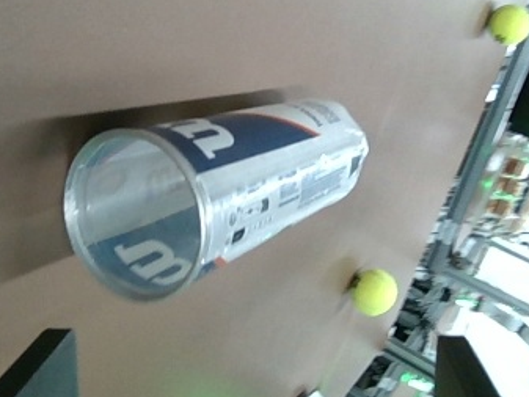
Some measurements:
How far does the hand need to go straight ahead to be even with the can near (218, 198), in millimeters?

100 mm

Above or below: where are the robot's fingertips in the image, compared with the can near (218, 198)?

below

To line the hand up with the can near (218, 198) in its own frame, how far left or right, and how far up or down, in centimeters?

left by 2.3 cm / up by 2.8 cm

